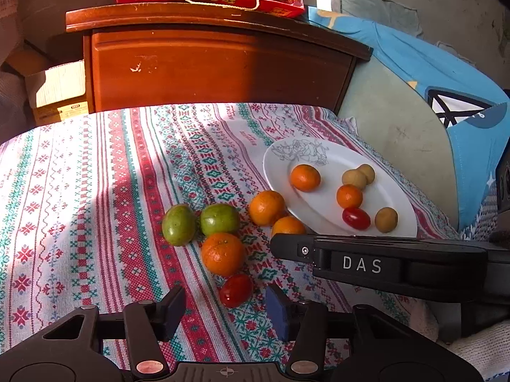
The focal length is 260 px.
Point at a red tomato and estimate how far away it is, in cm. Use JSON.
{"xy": [235, 290], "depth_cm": 17.7}
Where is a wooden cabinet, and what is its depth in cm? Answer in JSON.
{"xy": [220, 65], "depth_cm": 33.6}
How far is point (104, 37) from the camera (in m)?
0.249
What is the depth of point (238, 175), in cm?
28.3
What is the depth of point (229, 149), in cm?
30.4
